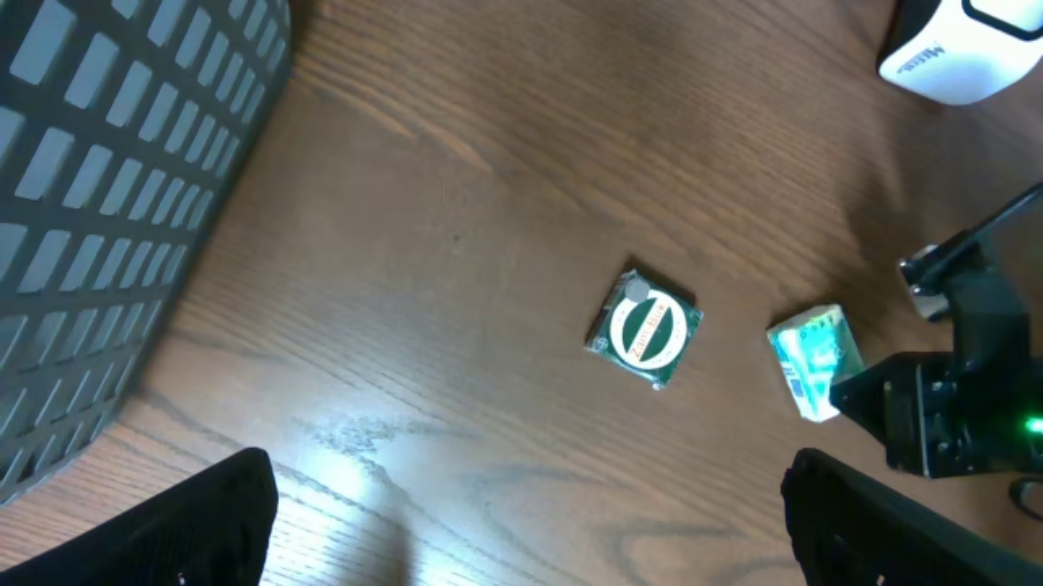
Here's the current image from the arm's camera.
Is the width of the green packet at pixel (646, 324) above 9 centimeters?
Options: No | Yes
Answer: No
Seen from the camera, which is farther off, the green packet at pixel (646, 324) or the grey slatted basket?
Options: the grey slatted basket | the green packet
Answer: the green packet
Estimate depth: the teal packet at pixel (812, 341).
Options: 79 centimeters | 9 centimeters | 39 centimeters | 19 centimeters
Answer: 39 centimeters
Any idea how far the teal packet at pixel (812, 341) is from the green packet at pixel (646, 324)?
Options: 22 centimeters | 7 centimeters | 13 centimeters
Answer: 13 centimeters
